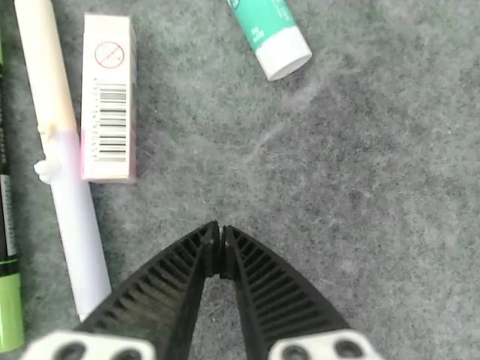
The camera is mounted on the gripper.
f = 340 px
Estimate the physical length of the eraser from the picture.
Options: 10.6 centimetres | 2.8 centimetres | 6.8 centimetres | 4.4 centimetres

6.8 centimetres

